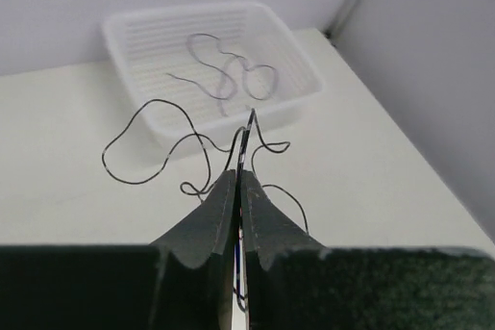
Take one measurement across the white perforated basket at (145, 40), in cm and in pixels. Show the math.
Actual span ≈ 27.8 cm
Edge pixels: (207, 3), (223, 143)
Span in pixels = √((223 − 207)² + (143 − 3)²) = 141 px
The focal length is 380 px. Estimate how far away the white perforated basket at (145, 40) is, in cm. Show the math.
Depth = focal length × actual span ÷ span in pixels = 380 × 27.8 ÷ 141 = 74.9 cm
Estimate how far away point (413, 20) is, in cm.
83.4
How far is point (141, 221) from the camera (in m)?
0.558
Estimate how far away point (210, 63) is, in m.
0.780
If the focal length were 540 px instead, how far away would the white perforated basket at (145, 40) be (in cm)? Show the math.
Depth = focal length × actual span ÷ span in pixels = 540 × 27.8 ÷ 141 = 106.5 cm
